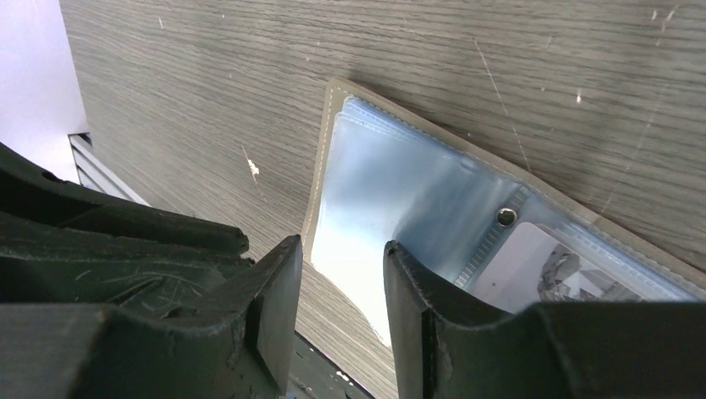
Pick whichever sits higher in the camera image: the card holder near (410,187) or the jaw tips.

the card holder near (410,187)

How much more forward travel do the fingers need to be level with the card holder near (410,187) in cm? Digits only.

0.8

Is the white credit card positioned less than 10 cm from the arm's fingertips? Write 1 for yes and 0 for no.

1

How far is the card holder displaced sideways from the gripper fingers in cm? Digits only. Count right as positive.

+2.6

